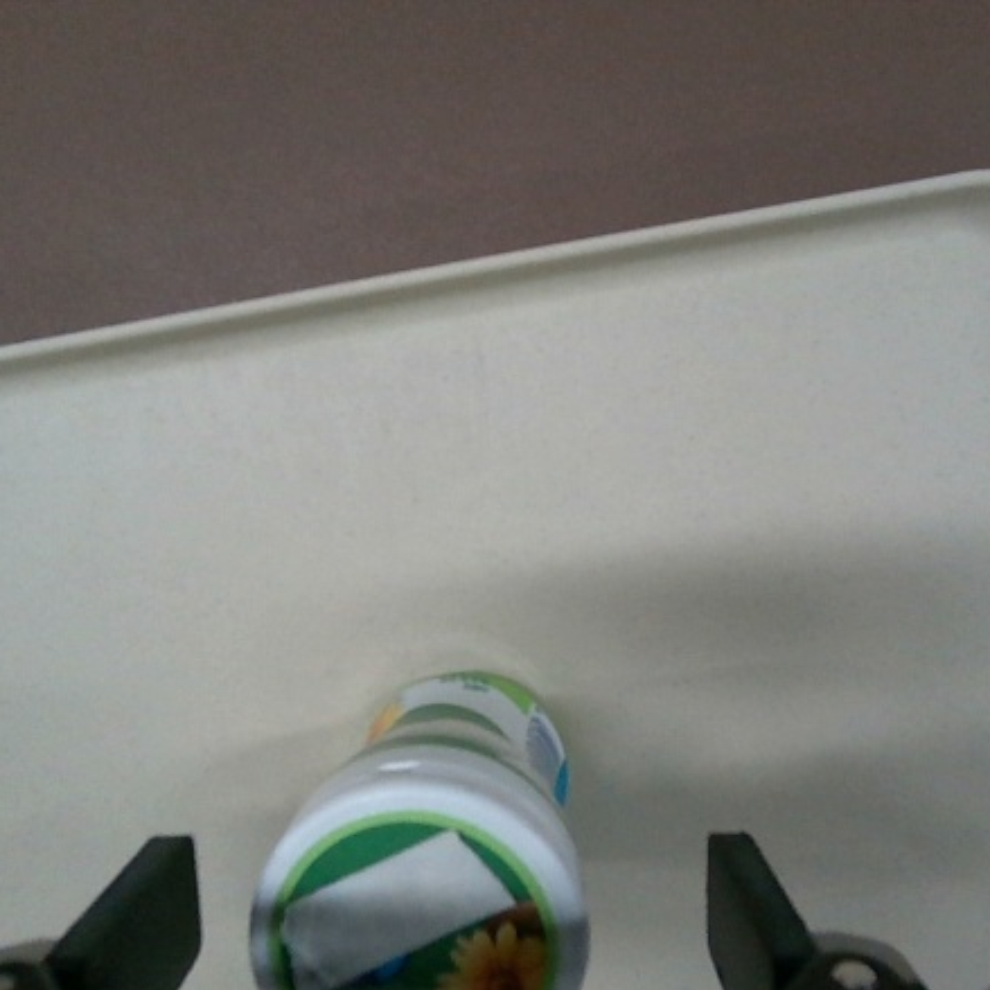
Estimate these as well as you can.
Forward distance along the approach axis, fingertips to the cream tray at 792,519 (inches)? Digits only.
2.5

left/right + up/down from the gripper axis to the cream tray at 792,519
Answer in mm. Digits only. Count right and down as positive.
78, -51

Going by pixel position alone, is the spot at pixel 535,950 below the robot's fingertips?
yes

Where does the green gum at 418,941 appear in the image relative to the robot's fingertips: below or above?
below

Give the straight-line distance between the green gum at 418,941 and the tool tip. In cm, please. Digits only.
2.1

